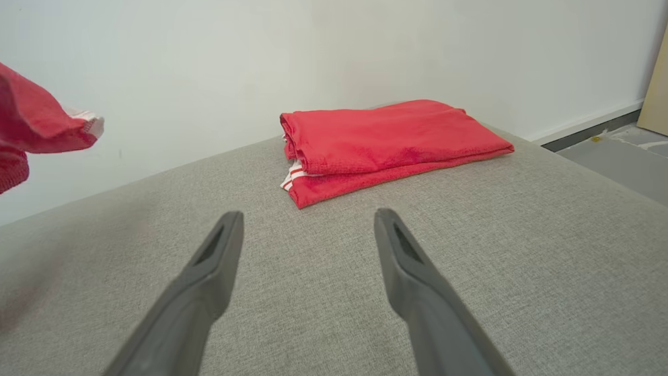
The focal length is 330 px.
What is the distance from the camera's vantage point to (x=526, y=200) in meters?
0.256

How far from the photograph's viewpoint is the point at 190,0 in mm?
501

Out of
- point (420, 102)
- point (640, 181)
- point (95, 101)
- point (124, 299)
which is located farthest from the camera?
point (640, 181)

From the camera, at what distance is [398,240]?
9.5 centimetres

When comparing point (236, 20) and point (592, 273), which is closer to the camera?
point (592, 273)

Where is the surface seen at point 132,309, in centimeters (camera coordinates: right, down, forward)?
(-14.0, 8.4, 21.7)

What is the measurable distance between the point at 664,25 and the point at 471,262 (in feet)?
3.328

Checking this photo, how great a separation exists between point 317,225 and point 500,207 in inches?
5.51

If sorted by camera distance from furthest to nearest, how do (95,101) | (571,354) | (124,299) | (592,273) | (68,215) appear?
(95,101), (68,215), (124,299), (592,273), (571,354)

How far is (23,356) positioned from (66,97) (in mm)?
447

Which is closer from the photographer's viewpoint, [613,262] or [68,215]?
[613,262]

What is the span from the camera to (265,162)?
389 mm

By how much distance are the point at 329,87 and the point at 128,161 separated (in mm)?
380

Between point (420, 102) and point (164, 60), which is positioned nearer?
point (420, 102)

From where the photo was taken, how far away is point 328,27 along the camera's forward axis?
1.894ft

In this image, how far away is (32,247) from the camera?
304 millimetres

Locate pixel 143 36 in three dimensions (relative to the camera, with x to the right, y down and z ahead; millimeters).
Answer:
(-289, -230, 500)

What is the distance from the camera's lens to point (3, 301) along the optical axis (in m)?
0.240

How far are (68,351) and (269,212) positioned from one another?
17.0cm

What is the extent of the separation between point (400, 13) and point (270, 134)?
314 millimetres

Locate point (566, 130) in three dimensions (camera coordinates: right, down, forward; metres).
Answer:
(0.577, -0.143, 0.843)

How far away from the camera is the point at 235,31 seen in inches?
21.09

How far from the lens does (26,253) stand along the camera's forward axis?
29.5cm
